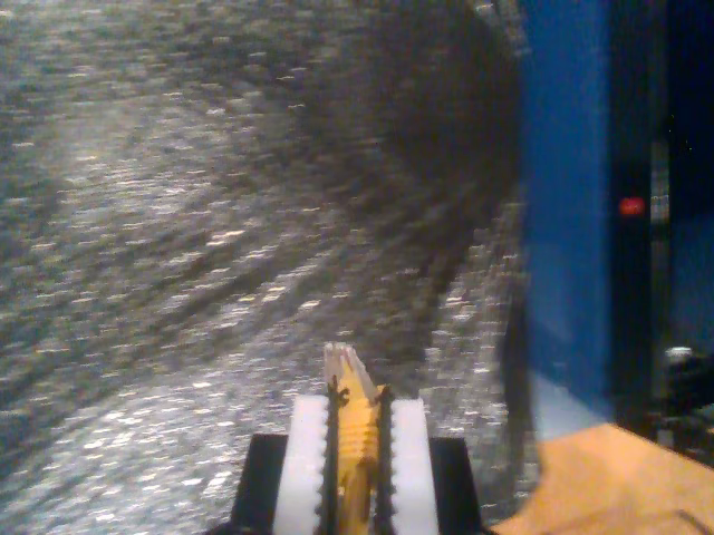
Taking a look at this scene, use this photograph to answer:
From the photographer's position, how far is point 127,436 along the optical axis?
11.49 inches

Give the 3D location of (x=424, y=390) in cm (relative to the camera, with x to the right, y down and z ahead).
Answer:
(3.1, 6.5, 34.9)

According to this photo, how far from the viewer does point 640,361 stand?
1.320 ft

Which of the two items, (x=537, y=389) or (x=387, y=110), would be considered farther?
(x=537, y=389)

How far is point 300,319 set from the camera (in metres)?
0.319

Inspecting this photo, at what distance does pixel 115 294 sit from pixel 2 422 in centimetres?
6.6

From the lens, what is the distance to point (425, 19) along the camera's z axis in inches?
12.85

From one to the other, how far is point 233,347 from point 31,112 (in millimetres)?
126

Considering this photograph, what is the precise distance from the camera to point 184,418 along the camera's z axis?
0.301 meters

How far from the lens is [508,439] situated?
14.81 inches

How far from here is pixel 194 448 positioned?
30.4 cm

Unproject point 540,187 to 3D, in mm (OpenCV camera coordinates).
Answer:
(94, -41, 364)

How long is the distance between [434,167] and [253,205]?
3.68 inches

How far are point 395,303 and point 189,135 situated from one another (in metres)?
0.126

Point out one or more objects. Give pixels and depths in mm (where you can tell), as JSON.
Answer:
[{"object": "red light", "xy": [632, 205], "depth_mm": 384}, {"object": "black mat", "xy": [167, 223], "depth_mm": 290}, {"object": "yellow-orange cable", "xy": [355, 447]}]

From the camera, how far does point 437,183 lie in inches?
13.37

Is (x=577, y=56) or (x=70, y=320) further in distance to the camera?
(x=577, y=56)

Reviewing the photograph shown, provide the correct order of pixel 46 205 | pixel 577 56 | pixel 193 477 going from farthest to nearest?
1. pixel 577 56
2. pixel 193 477
3. pixel 46 205
